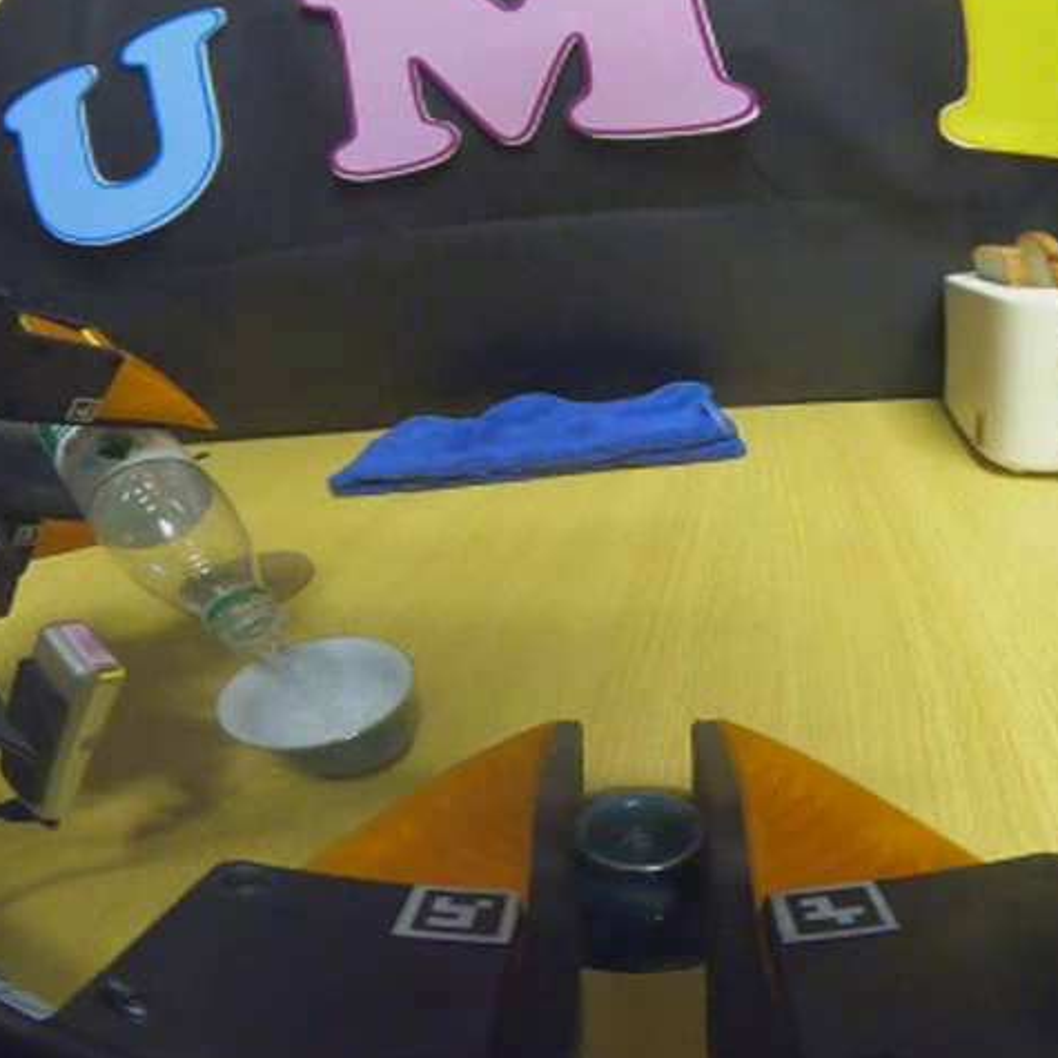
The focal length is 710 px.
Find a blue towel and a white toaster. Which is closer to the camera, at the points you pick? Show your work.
Blue towel: pixel (544, 437), depth ≈ 60.6 cm
White toaster: pixel (1047, 348), depth ≈ 40.3 cm
Comparison: 40.3 < 60.6
Closer: white toaster
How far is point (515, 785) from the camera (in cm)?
11.1
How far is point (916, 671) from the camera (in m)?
0.29
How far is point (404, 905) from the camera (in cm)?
6.6
